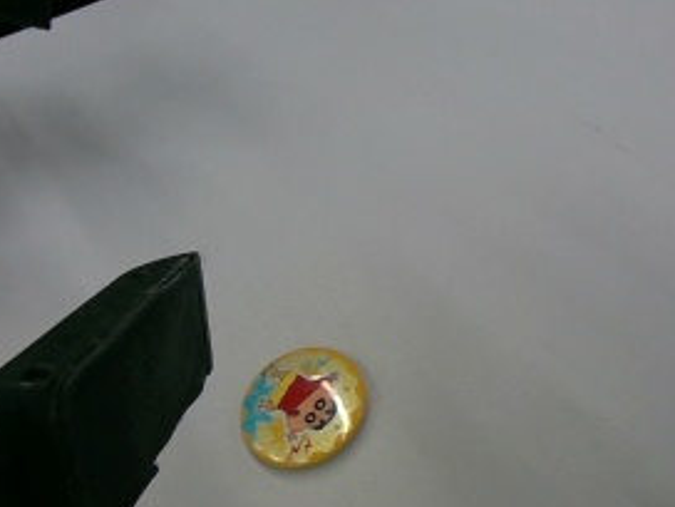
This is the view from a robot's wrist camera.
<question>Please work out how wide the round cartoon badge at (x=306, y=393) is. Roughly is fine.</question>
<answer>4 centimetres</answer>
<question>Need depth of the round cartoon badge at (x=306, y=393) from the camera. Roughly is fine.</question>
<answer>18 centimetres</answer>
